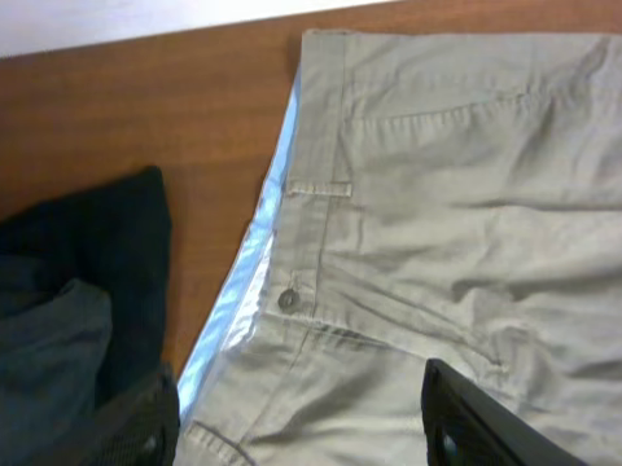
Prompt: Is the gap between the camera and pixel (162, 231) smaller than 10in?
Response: No.

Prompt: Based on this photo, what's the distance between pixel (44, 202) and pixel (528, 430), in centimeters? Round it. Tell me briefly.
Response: Pixel (44, 202) and pixel (528, 430) sit about 40cm from each other.

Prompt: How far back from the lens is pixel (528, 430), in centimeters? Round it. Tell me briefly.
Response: The depth of pixel (528, 430) is 6cm.

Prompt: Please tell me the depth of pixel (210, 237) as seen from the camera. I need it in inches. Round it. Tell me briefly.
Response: Looking through the camera, pixel (210, 237) is about 13in away.

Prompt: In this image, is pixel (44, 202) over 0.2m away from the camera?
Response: Yes.

